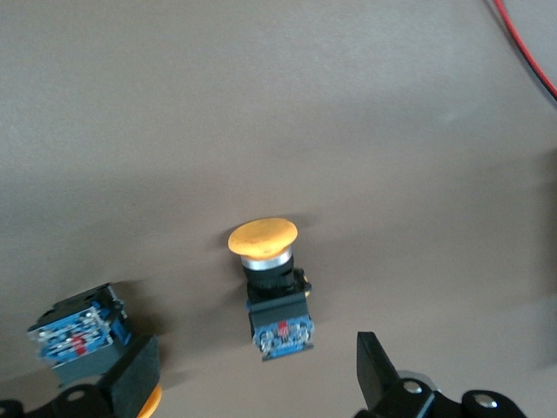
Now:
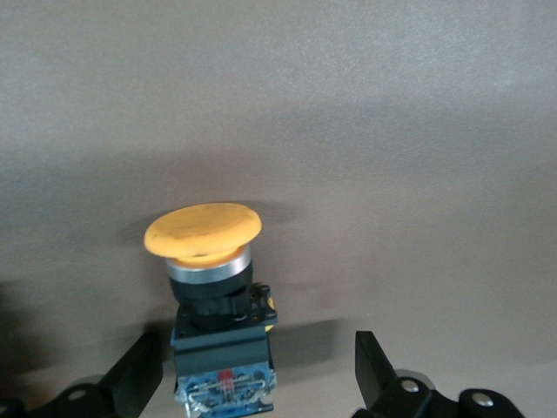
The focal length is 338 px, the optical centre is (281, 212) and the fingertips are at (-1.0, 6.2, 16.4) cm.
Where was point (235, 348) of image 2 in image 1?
[287, 307]
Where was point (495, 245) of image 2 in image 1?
[456, 227]
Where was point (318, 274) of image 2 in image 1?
[334, 258]
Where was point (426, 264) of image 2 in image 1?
[408, 245]
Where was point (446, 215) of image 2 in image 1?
[418, 210]
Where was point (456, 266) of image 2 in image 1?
[430, 245]
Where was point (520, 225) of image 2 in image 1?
[472, 212]
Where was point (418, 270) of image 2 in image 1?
[402, 250]
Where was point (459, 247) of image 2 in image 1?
[430, 231]
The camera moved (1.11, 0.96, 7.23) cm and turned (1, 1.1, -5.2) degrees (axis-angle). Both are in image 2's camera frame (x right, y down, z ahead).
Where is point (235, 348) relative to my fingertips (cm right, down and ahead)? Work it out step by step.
Match in image 1: (287, 307)
Lens distortion: small
With the camera's turn undone = (287, 307) rotated by (-1, -1.1, 5.2) degrees = (272, 313)
Shift in x = 272 - 235 = 37 px
Pixels from centre = 272 - 281 = -9 px
Depth = (focal length * move right - pixels from centre * move ahead) / shift = (338 * 1.11 - (-9) * 7.23) / 37 = (375.18 - (-65.07)) / 37 = 440.25 / 37 = 11.9 cm
Right of the camera = (x - centre x) * depth / focal length = (235 - 281) * 11.9 / 338 = -1.6 cm
Down from the camera = (y - centre y) * depth / focal length = (348 - 212) * 11.9 / 338 = 4.8 cm
Offset = (right, down, depth) - fingertips = (-1.6, 4.8, 11.9) - (-1.0, 6.2, 16.4) = (-0.6, -1.4, -4.5) cm
Is that point where the fingertips would close? no
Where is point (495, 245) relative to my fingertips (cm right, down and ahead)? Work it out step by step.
Match in image 1: (456, 227)
Lens distortion: small
With the camera's turn undone = (456, 227) rotated by (-1, -1.1, 5.2) degrees = (446, 248)
Shift in x = 446 - 495 = -49 px
Pixels from centre = 446 - 281 = 165 px
Depth = (focal length * move right - pixels from centre * move ahead) / shift = (338 * 1.11 - 165 * 7.23) / (-49) = (375.18 - 1192.95) / (-49) = -817.77 / (-49) = 16.7 cm
Right of the camera = (x - centre x) * depth / focal length = (495 - 281) * 16.7 / 338 = 10.6 cm
Down from the camera = (y - centre y) * depth / focal length = (245 - 212) * 16.7 / 338 = 1.6 cm
Offset = (right, down, depth) - fingertips = (10.6, 1.6, 16.7) - (-1.0, 6.2, 16.4) = (11.6, -4.6, 0.3) cm
Is that point where the fingertips would close? no
